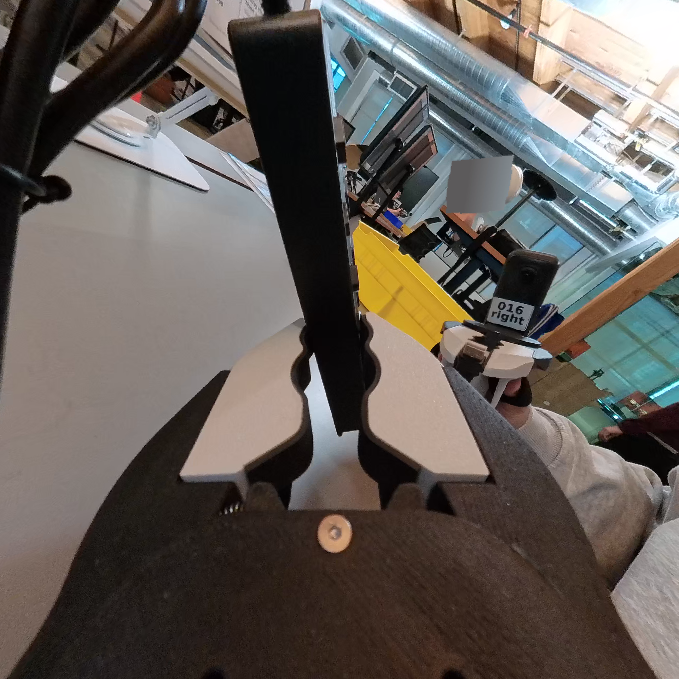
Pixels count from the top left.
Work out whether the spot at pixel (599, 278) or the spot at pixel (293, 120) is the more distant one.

It would be the spot at pixel (599, 278).

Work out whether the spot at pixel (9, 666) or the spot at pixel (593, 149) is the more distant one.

It would be the spot at pixel (593, 149).

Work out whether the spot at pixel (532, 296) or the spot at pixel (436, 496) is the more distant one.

It would be the spot at pixel (532, 296).

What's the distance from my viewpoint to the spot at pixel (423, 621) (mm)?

41 mm, roughly.

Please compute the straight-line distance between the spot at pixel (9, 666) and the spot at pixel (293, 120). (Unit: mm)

~169 mm

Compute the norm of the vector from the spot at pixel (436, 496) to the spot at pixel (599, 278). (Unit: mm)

About 6763 mm, straight-line.

